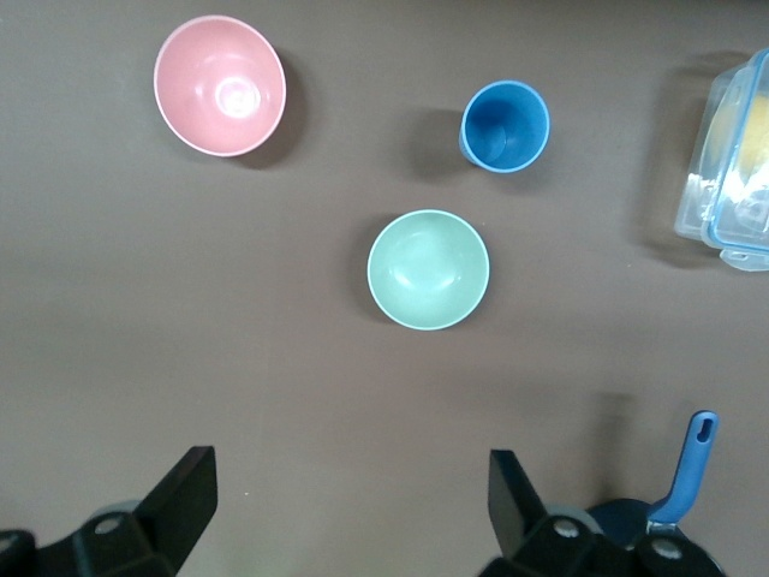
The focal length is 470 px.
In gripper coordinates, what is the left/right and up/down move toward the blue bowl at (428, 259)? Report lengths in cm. 6.4 cm right, then 5.1 cm up
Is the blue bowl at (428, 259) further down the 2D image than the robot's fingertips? no
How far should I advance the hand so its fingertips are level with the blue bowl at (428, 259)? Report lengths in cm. around 40.5 cm
